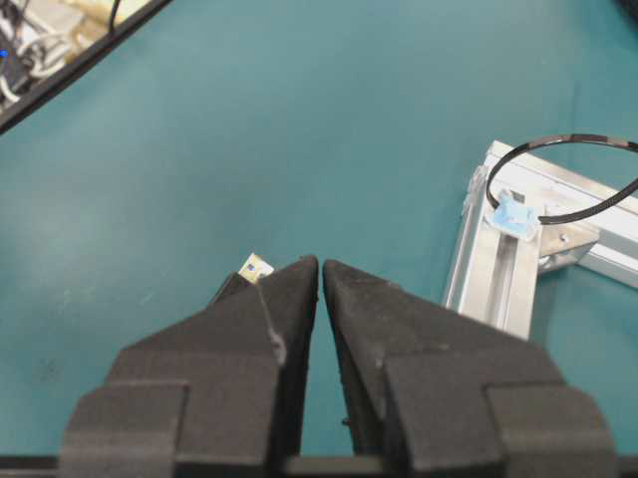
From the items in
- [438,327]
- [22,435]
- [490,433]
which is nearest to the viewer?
[490,433]

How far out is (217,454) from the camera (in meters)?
0.065

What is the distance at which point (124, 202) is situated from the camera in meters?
0.275

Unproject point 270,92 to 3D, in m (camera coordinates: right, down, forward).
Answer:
(-0.023, -0.082, 0.341)

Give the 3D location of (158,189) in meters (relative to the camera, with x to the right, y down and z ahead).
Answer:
(-0.069, -0.026, 0.284)

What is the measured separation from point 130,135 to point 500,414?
26.2cm

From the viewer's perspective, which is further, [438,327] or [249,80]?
[249,80]

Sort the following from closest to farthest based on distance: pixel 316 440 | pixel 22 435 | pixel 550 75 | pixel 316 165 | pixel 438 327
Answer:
pixel 438 327 < pixel 22 435 < pixel 316 440 < pixel 316 165 < pixel 550 75

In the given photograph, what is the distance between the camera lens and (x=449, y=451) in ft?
0.218

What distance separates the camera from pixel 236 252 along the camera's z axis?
0.897 feet

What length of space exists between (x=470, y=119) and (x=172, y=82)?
0.540 feet

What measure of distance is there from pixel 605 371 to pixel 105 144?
243 mm

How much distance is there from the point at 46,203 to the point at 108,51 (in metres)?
0.107

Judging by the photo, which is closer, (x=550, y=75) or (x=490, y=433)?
(x=490, y=433)

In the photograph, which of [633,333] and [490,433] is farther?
[633,333]

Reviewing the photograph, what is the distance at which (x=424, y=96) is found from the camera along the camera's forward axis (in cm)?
37.0

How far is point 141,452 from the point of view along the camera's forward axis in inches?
2.57

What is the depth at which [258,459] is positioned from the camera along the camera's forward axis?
0.213ft

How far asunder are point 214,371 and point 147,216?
20.9 cm

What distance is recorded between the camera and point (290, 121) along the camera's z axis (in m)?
0.331

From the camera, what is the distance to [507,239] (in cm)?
27.9

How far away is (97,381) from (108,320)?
0.025m

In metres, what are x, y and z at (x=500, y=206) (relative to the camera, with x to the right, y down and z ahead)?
(0.079, -0.018, 0.275)
